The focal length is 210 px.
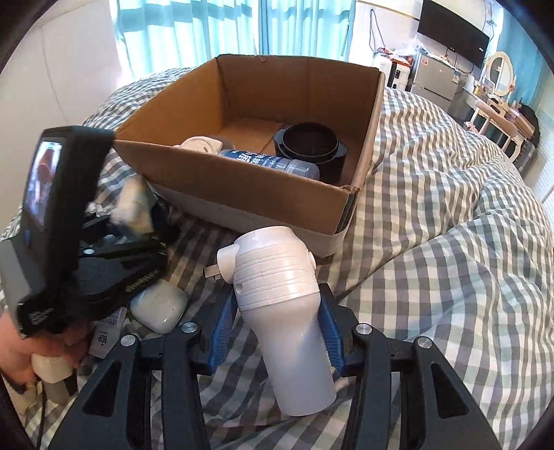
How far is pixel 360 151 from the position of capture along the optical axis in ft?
0.783

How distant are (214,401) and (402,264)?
17.5 cm

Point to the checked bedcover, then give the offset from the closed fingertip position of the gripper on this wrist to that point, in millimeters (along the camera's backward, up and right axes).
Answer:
(450, 242), offset (-13, 27, 152)

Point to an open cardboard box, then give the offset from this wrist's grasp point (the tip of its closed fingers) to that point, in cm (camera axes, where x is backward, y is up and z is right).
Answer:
(249, 194), offset (0.8, 5.8, -1.7)

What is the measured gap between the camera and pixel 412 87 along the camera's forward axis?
3.708 feet

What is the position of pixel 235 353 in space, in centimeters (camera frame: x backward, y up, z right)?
(-14.0, -9.1, -3.1)

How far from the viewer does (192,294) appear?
179 millimetres

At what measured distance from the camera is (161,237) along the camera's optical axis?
0.163m

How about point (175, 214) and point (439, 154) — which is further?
point (439, 154)

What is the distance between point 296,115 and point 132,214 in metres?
0.232

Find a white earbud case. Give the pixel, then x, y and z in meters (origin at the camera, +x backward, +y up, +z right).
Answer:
(159,308), at (-0.151, -0.064, -0.098)

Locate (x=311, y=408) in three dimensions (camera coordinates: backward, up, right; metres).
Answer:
(-0.079, -0.088, 0.017)

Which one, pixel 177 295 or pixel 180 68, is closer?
pixel 177 295

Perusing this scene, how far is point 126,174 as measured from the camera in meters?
0.232

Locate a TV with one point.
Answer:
(454, 35)

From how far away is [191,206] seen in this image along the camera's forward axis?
174 millimetres

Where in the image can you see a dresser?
(499, 108)

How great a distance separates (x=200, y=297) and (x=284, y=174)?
139 mm

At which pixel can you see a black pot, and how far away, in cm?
(308, 142), 19.2 cm

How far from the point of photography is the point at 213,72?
8.45 inches

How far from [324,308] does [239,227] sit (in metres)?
0.103

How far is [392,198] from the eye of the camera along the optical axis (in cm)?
20.5

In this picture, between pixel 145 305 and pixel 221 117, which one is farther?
pixel 221 117
